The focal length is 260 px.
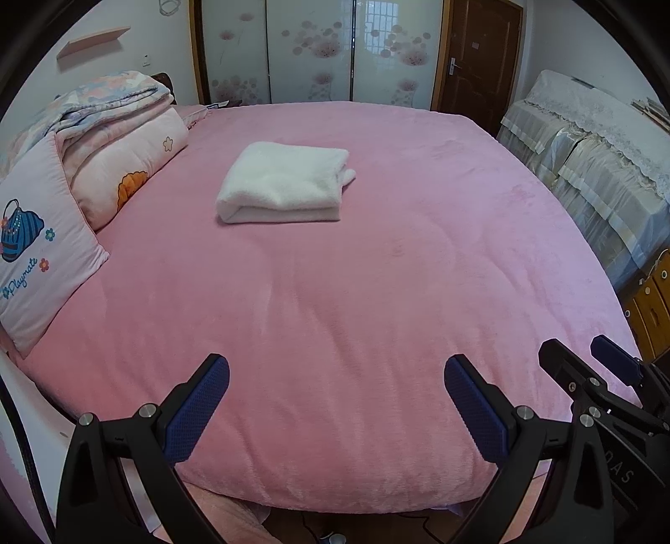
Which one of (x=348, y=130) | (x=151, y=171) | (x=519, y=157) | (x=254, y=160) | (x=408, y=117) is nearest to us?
(x=254, y=160)

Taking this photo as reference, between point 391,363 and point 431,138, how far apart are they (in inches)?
36.62

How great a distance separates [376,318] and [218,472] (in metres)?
0.287

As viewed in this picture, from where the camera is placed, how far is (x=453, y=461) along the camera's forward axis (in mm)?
219

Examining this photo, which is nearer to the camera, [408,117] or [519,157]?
[408,117]

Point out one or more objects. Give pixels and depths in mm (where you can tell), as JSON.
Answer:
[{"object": "pillow", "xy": [38, 247]}, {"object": "bed", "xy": [377, 293], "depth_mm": 374}]

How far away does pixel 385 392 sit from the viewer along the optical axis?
281 mm

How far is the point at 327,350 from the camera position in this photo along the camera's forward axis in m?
0.317

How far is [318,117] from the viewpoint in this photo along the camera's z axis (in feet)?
3.334

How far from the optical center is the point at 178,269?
40.6 cm

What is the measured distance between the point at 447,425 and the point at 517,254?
1.253 ft

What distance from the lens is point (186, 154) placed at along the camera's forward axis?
802mm

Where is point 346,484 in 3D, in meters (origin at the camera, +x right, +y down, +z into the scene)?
(0.014, 0.214, 0.214)

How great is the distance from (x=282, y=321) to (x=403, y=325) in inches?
6.42

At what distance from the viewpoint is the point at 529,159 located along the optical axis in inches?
46.07

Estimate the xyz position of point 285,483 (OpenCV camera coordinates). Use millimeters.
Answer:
(-51, 215, 213)

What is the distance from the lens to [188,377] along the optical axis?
291 millimetres

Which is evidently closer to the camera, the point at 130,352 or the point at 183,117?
the point at 130,352
